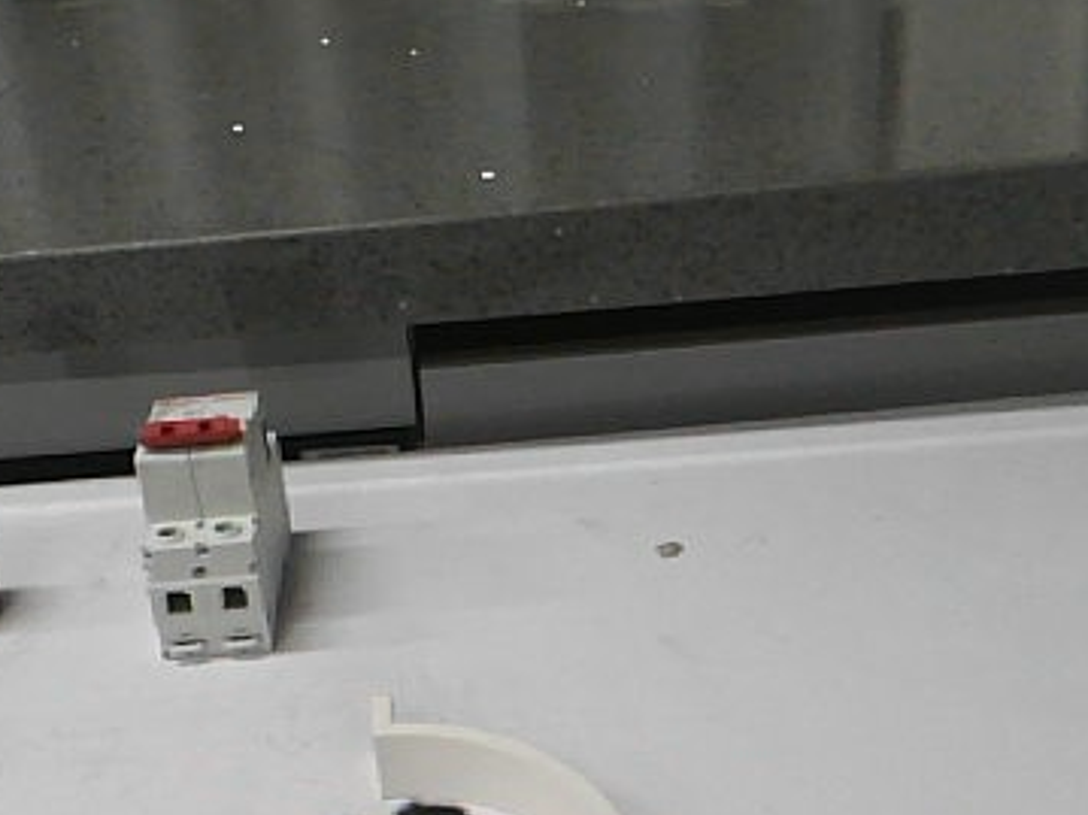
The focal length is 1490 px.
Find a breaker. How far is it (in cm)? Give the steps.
Position in the image: (210, 534)
Edges: (204, 396), (226, 656)
Apparent size = sqrt((226 - 204)^2 + (656 - 396)^2) = 261 px
Physical size: about 8.3 cm
Depth = focal length * physical size / apparent size = 1490 * 8.3 / 261 = 47.4 cm
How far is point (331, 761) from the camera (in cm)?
42.2
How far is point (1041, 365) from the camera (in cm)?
57.2
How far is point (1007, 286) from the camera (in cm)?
56.7
